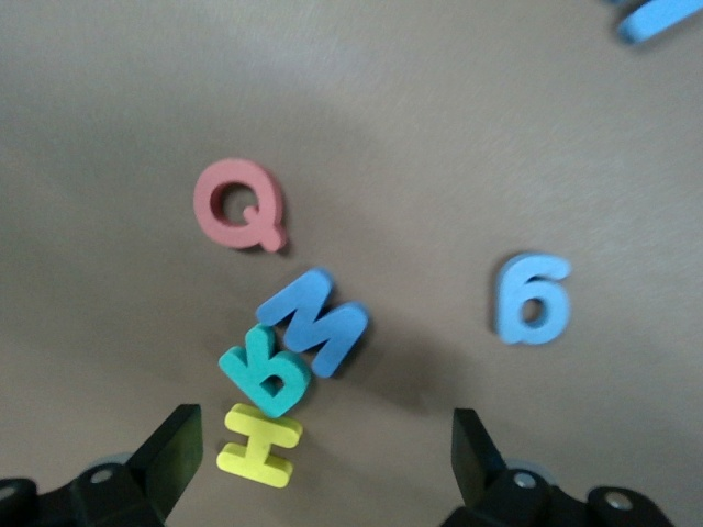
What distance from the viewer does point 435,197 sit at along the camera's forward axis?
155 mm

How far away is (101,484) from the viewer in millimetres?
101

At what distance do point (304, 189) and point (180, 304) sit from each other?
0.234ft

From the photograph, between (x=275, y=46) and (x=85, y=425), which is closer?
(x=275, y=46)

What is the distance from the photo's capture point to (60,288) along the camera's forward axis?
0.18 m

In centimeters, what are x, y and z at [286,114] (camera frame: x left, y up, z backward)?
(2.5, 5.6, -15.5)

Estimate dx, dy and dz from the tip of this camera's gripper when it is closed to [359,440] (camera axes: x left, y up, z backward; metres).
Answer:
(-0.012, -0.011, -0.015)

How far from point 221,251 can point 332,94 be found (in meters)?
0.07

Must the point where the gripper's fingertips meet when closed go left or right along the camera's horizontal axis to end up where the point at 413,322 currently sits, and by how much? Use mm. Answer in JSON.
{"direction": "right", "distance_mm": 33}

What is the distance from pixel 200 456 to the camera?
0.15 meters

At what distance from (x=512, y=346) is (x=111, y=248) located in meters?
0.17

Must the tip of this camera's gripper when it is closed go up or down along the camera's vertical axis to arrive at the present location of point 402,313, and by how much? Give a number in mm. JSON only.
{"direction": "up", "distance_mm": 45}

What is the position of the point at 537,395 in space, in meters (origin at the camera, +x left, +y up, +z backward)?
(-0.071, -0.050, -0.165)

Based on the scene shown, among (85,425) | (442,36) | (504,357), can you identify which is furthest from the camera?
(85,425)

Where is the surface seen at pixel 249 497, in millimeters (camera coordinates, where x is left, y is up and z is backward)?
(48, -104, -192)

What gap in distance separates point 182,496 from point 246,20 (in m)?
0.20

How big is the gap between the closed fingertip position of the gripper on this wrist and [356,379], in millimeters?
22

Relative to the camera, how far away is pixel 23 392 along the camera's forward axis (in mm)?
194

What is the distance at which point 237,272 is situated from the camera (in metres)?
0.17

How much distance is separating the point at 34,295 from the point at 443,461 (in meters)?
0.19

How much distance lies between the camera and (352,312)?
160mm

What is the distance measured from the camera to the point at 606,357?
159 mm

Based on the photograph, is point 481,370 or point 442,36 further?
point 481,370

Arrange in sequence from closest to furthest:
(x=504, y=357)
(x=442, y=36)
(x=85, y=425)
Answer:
1. (x=442, y=36)
2. (x=504, y=357)
3. (x=85, y=425)

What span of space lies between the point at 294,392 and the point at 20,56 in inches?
6.57

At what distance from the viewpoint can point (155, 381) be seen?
185 mm

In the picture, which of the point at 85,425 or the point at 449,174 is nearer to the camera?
the point at 449,174
